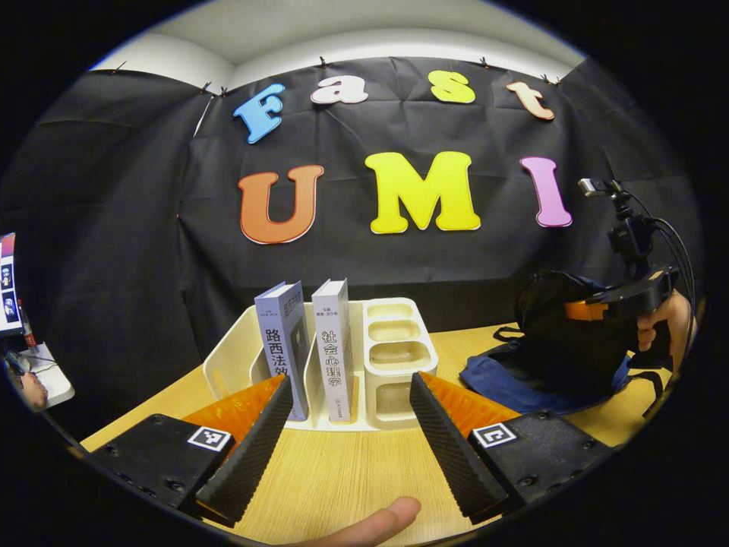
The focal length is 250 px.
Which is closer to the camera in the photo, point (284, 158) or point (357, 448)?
point (357, 448)

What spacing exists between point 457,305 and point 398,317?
0.362 metres

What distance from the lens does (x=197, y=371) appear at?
45.2 centimetres

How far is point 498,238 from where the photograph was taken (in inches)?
26.22

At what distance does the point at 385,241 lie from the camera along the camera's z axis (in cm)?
71.8

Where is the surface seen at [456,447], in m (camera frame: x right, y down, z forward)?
(0.036, 0.074, 0.064)

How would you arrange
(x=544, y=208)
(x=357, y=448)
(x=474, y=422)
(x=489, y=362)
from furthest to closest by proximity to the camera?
(x=544, y=208) → (x=489, y=362) → (x=357, y=448) → (x=474, y=422)

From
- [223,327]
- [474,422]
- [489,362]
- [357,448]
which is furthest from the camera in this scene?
[223,327]

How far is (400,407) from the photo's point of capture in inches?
11.51

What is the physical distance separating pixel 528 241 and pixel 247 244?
916 millimetres

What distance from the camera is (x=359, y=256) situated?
2.374 ft

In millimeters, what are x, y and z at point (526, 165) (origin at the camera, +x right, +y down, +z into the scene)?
(555, -416, 616)

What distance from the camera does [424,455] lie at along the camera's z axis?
234mm

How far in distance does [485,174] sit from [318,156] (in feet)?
1.819

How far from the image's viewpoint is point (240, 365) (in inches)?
15.40

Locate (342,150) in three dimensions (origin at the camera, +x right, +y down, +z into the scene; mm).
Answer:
(-71, -471, 719)

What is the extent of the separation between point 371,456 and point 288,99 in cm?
123.2

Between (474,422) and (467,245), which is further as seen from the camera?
(467,245)

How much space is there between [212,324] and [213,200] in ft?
1.720

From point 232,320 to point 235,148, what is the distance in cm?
74.6

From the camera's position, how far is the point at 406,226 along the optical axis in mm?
708

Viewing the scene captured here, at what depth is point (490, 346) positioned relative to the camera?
57.7cm

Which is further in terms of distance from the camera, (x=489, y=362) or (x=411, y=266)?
(x=411, y=266)
